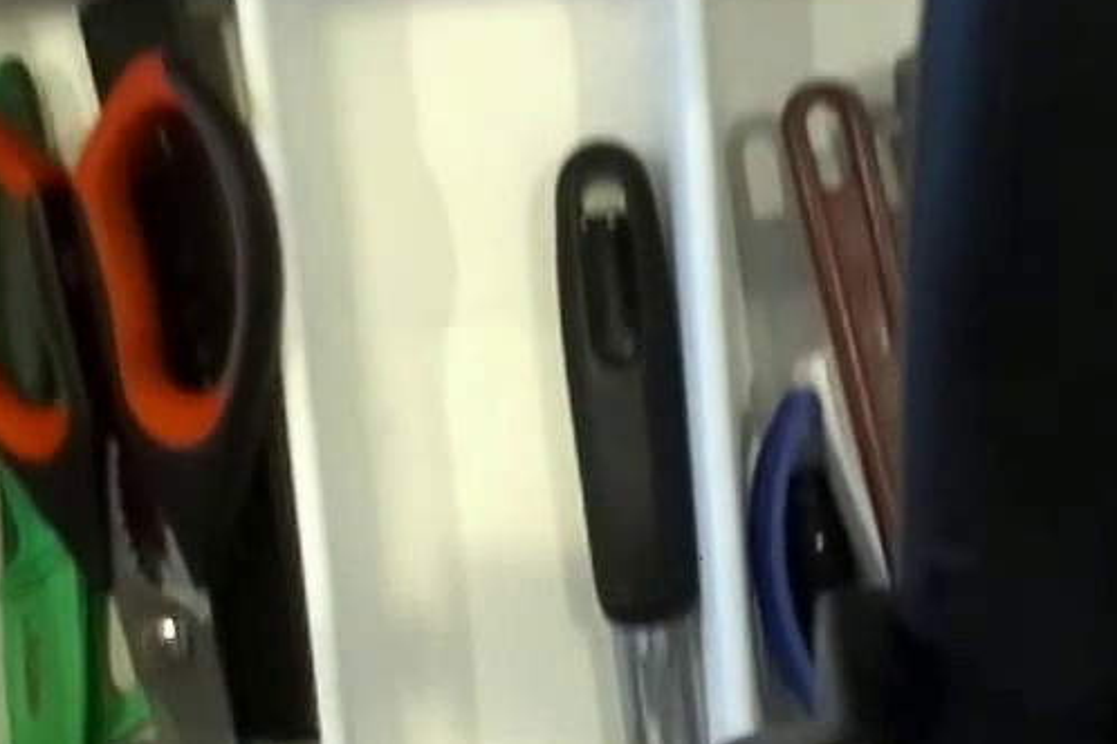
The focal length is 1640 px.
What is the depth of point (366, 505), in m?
0.391
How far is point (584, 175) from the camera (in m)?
0.385
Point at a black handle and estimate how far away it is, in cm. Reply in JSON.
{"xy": [615, 236], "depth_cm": 38.4}
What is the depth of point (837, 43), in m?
0.388
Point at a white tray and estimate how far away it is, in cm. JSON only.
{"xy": [525, 12], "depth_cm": 37.4}
